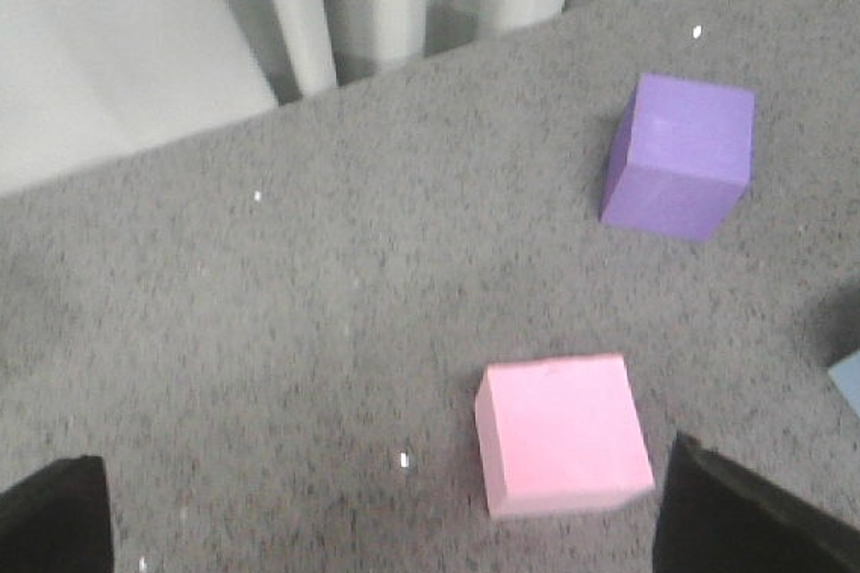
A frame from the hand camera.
Does a band rising from the image's bottom edge touch the purple cube at (679,170) before it touches the block at (560,440)?

no

Moving the block at (560,440) which way, right or left, would make it more off-centre in the picture?

right

